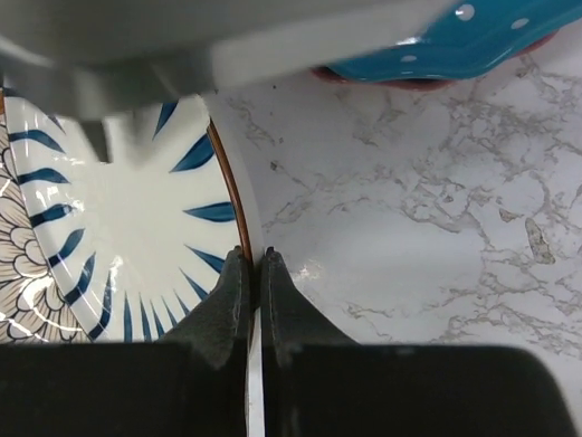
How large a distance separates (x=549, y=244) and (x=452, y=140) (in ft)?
0.243

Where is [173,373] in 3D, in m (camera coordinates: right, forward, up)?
(-0.009, 0.033, -0.012)

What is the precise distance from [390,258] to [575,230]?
0.310 feet

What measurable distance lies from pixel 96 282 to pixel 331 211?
0.141 meters

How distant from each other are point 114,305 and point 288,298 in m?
0.173

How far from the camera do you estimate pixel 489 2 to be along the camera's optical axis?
0.197m

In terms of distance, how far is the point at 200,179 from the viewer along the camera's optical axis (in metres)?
0.162

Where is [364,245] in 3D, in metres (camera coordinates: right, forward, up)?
(0.042, 0.254, -0.015)

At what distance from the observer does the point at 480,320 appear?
250 mm

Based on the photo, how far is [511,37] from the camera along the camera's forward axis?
0.191 m

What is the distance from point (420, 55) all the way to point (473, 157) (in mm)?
66

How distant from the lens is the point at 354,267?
257 millimetres

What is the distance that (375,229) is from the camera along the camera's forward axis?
25.1 cm

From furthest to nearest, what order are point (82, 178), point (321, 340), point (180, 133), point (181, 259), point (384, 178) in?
point (384, 178) → point (82, 178) → point (181, 259) → point (180, 133) → point (321, 340)

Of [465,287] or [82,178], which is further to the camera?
[465,287]

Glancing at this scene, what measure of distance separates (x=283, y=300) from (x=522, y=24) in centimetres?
17.1

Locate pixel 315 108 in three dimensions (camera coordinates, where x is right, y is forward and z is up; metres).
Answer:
(0.014, 0.246, 0.062)

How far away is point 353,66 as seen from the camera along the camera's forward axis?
20.5 centimetres

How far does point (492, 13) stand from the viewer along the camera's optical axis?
0.646ft

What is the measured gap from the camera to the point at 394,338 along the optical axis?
25.9cm

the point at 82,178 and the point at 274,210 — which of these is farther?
the point at 274,210

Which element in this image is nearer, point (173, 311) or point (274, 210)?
point (173, 311)

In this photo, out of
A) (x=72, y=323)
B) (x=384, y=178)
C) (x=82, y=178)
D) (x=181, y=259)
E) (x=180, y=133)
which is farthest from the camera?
(x=72, y=323)
